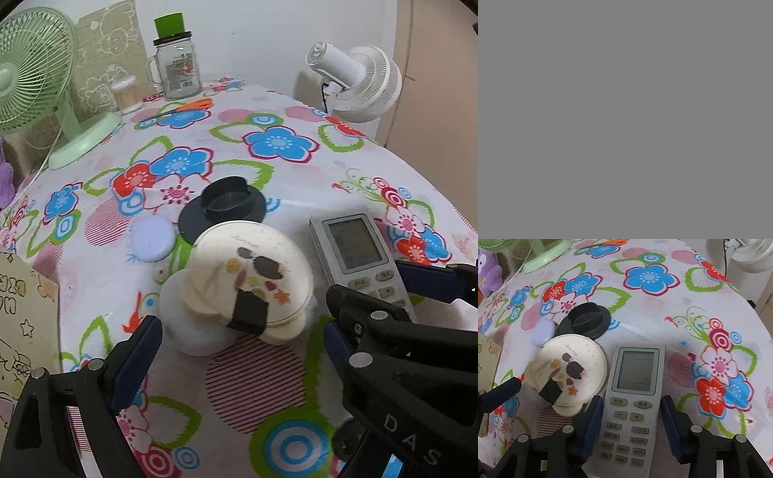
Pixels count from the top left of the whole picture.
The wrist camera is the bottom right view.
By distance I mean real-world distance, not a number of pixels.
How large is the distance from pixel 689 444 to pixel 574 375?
0.352 feet

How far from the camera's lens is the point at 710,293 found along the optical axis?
0.172 meters

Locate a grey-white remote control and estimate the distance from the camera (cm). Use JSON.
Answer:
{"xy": [633, 409], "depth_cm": 11.0}

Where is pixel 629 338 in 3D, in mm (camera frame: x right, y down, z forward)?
(4, -21, 162)

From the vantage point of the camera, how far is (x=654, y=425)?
0.104m

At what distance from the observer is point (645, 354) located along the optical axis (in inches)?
5.09

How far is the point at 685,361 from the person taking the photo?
0.455 feet

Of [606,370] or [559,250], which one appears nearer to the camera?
[606,370]

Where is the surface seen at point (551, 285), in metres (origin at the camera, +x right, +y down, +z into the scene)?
(-0.146, -0.142, 0.252)

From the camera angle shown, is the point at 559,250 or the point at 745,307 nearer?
the point at 745,307

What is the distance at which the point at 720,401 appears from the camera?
0.116 m

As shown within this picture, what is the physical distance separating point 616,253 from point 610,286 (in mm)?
118

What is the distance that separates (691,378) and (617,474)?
0.342 feet

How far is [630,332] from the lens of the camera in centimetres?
16.4

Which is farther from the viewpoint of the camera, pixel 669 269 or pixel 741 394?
pixel 669 269

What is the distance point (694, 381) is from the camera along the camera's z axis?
129 mm

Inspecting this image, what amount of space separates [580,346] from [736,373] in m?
0.154

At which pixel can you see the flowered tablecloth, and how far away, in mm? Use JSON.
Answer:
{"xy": [658, 309], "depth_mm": 172}

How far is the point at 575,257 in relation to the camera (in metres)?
0.295
